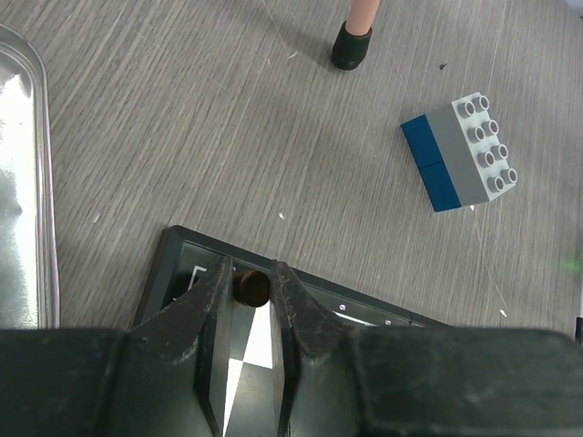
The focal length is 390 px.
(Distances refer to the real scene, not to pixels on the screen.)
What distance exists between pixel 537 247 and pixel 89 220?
0.34 metres

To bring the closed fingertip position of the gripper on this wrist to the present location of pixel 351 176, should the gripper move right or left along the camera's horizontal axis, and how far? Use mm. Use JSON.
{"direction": "right", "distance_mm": 52}

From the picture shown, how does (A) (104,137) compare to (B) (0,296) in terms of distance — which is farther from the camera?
(A) (104,137)

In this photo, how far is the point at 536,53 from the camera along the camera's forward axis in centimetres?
39.1

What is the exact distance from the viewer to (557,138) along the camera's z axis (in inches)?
15.16

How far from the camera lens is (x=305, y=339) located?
75 millimetres

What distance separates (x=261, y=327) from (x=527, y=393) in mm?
151

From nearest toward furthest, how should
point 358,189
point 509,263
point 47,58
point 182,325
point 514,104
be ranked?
point 182,325 < point 47,58 < point 358,189 < point 509,263 < point 514,104

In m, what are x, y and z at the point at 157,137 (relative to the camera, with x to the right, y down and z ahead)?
(-0.063, -0.038, 0.179)

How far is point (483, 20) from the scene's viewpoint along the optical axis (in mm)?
349

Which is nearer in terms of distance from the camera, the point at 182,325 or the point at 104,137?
the point at 182,325

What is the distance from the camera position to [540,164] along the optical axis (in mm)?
362

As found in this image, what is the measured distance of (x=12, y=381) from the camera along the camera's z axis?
0.03 meters

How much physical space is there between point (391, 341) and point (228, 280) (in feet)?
0.30

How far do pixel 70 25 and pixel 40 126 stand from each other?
50 mm

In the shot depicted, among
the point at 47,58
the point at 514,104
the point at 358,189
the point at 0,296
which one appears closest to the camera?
the point at 0,296

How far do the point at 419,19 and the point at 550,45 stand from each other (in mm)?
192

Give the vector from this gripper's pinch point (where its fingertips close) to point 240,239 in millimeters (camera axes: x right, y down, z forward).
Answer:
(-8, -8, 46)

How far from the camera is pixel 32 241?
0.14 metres

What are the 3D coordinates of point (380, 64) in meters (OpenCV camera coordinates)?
(0.059, -0.104, 0.270)

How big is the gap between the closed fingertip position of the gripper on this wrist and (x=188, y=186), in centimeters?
5.9

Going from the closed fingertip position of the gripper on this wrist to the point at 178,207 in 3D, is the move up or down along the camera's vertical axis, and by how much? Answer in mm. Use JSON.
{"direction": "up", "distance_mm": 24}

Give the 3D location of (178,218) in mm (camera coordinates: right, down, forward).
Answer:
(-52, 0, 178)

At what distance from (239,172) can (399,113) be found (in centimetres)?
13.2

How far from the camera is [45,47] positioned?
15.8 cm

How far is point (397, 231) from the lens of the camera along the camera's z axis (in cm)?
25.4

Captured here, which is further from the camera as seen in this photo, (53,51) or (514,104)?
(514,104)
